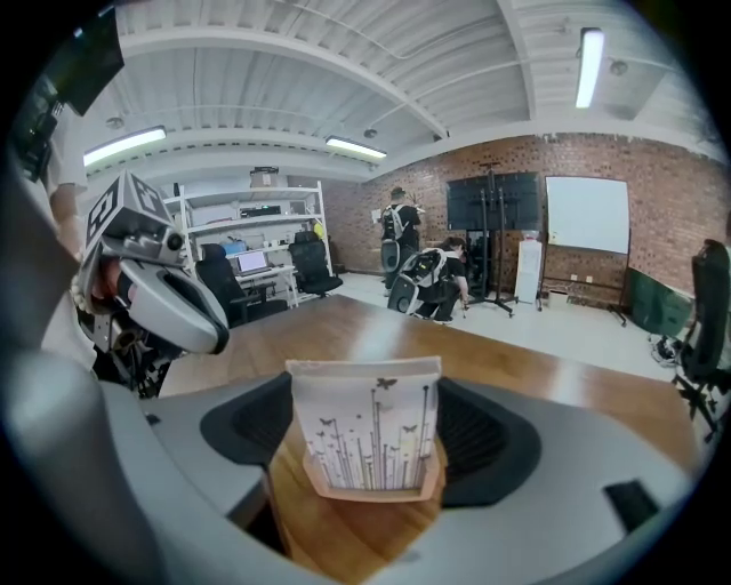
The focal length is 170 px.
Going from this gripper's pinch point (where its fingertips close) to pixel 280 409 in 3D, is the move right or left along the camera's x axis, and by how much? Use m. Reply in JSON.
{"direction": "left", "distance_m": 0.032}

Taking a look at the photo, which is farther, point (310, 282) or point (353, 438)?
point (310, 282)

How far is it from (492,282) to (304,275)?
275.3 centimetres

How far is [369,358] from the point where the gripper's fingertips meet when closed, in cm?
22.7

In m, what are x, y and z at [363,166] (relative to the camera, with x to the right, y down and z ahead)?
(-0.020, -2.782, 3.411)

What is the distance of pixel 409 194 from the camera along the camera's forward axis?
3.052 meters

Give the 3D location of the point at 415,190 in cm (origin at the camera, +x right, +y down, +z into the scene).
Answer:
(95.4, -187.5, 292.9)

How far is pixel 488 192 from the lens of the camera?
1541 mm

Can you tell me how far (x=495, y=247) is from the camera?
6.661 feet

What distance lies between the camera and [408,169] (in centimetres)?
289.8

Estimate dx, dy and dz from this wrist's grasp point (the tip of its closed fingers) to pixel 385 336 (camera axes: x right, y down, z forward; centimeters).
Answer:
(5.5, 5.5, 28.0)

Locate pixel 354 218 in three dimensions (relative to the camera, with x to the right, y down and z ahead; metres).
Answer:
(-0.267, -1.874, 4.376)

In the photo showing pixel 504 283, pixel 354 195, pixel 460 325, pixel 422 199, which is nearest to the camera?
pixel 460 325

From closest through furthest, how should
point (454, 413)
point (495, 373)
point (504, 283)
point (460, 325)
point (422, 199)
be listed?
point (454, 413) → point (495, 373) → point (460, 325) → point (504, 283) → point (422, 199)

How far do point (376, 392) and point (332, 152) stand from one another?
356.7 centimetres

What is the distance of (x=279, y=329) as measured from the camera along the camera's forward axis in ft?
1.509

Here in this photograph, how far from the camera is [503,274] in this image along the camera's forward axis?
216.8cm

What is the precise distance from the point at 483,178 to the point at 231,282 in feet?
9.365

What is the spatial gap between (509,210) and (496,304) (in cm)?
113.0

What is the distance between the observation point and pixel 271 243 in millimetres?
2258

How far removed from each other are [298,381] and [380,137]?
366.7 centimetres

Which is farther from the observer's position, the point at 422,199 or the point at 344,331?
the point at 422,199

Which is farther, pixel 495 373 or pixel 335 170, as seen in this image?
pixel 335 170

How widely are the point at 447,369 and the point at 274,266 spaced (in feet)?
7.646

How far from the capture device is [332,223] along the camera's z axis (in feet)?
16.853

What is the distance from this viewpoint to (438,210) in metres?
2.714

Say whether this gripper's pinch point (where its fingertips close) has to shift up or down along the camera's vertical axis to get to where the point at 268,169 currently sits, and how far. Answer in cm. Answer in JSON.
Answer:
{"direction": "up", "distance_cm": 168.8}
